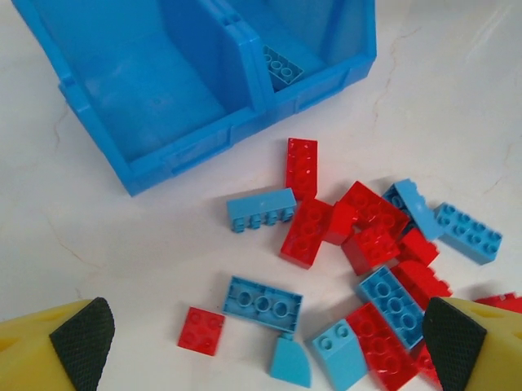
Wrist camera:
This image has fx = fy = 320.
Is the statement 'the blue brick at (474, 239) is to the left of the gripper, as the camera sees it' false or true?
false
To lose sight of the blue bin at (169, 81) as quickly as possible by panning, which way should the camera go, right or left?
right
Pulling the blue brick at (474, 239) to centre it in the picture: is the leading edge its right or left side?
left
